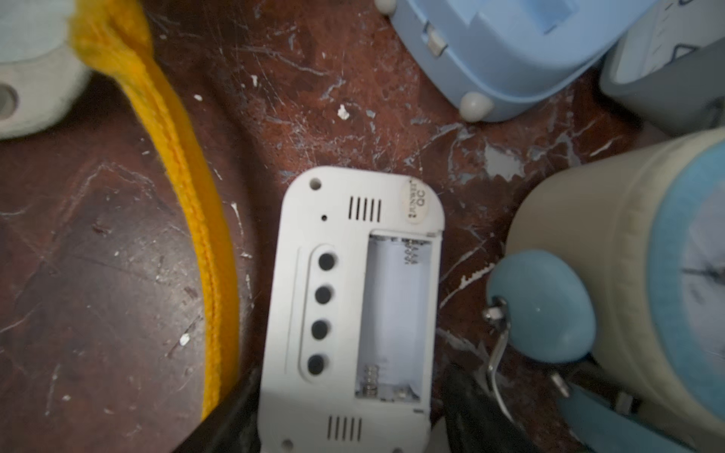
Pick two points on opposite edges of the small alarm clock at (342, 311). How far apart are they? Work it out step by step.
Actual size ≈ 5.4 cm
Edges: (270, 307), (435, 318)
Apparent size = √((435 - 270)² + (318 - 307)²) = 165 px
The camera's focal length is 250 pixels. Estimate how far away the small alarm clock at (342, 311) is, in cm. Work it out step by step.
Depth = focal length · actual size / apparent size = 250 · 5.4 / 165 = 8.2 cm
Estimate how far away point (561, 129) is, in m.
0.123
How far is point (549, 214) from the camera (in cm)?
9.5
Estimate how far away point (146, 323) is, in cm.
10.5
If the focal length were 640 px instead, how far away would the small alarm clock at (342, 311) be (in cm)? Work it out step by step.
Depth = focal length · actual size / apparent size = 640 · 5.4 / 165 = 20.9 cm
